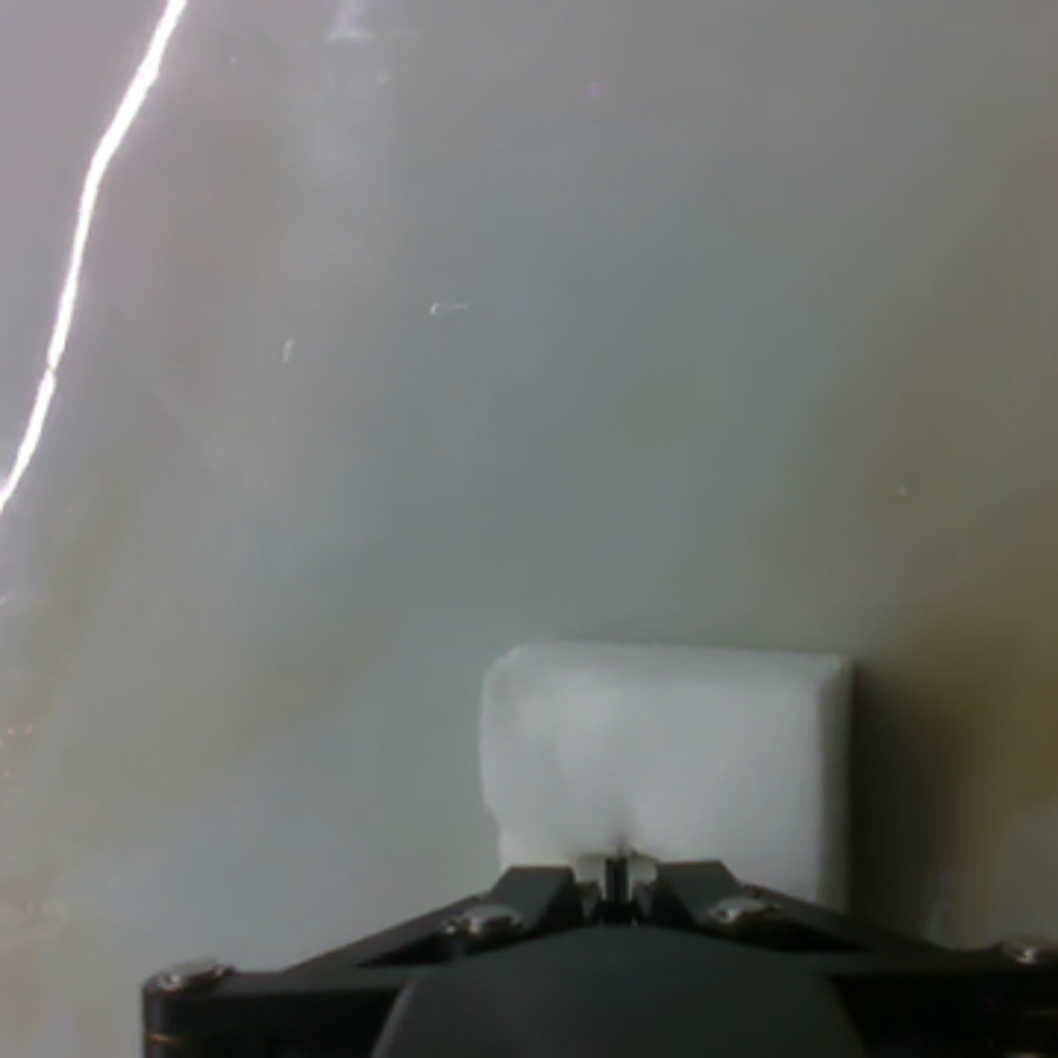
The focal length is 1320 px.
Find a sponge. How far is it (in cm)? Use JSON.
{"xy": [659, 747], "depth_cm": 24.2}
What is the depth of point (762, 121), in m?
0.26
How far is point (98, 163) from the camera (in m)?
0.31
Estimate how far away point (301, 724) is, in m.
0.30
